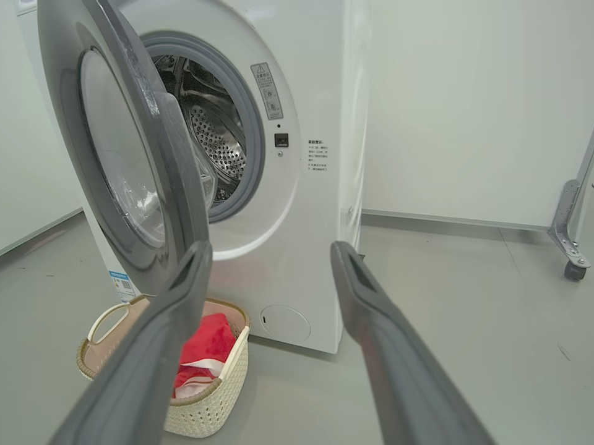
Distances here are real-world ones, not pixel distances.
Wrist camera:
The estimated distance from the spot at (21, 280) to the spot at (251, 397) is 39.7 inches.
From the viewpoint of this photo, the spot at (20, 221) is 39.9 inches away.
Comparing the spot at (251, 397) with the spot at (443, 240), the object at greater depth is the spot at (443, 240).
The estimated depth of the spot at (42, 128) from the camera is 43.2 inches.
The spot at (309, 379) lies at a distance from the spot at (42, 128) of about 53.5 inches.
